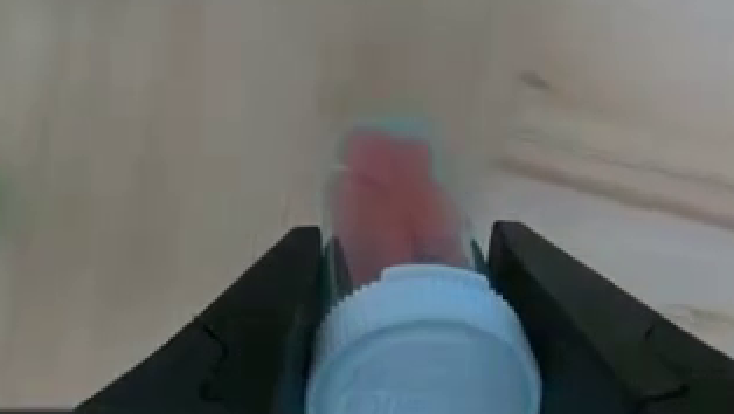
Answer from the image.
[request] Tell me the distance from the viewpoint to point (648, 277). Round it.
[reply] 21 cm
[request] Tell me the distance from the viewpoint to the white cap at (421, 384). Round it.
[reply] 8 cm
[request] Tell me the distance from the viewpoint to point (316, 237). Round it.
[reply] 10 cm
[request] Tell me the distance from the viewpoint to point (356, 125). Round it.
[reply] 14 cm
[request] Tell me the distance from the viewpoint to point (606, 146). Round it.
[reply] 20 cm
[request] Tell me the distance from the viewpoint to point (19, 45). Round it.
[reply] 14 cm
